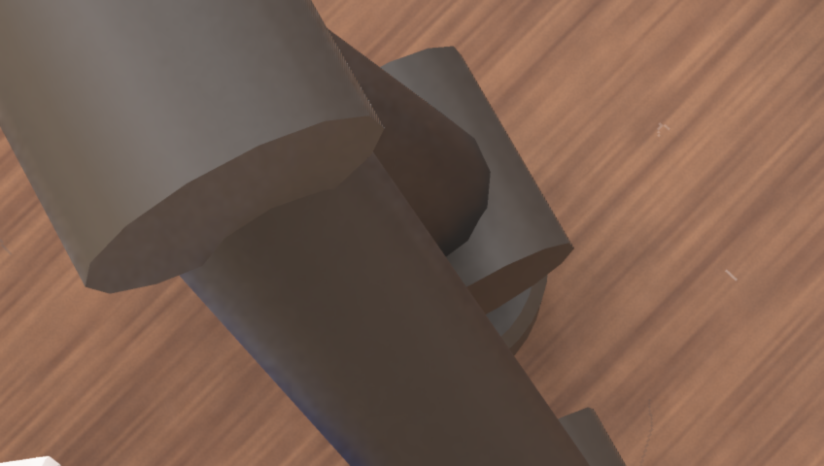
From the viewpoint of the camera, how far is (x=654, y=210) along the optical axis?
0.70m

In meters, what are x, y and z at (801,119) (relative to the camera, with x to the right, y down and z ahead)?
(0.125, -0.036, 0.707)

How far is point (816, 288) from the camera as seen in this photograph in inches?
27.34

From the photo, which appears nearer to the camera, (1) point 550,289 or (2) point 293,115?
(2) point 293,115

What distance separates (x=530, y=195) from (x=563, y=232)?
14mm

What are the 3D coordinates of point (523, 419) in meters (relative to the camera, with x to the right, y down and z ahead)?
(0.024, 0.041, 0.482)

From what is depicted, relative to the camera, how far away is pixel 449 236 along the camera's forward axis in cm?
54.3

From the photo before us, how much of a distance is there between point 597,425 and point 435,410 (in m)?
0.12

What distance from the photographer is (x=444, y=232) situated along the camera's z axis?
0.54m

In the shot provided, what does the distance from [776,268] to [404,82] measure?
0.18m

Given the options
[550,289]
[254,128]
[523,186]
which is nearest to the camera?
[254,128]

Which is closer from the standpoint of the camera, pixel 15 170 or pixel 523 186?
pixel 523 186

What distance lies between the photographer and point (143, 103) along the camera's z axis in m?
0.35

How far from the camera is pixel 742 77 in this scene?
2.330 ft

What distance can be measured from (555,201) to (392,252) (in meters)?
0.29

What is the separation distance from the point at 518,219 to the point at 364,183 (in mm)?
165

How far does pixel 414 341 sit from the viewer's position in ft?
1.43

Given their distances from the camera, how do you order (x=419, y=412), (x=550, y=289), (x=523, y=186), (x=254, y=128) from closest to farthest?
(x=254, y=128)
(x=419, y=412)
(x=523, y=186)
(x=550, y=289)

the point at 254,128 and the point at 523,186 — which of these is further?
the point at 523,186

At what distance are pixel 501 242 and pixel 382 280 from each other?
0.483 ft

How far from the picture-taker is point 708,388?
2.256 feet

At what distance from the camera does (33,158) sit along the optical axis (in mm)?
363

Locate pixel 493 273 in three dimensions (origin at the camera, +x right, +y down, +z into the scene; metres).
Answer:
(0.021, 0.010, 0.560)
